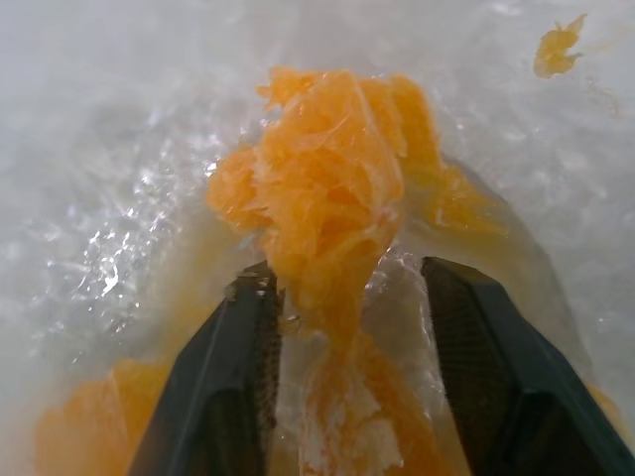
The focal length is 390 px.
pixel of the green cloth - Not visible
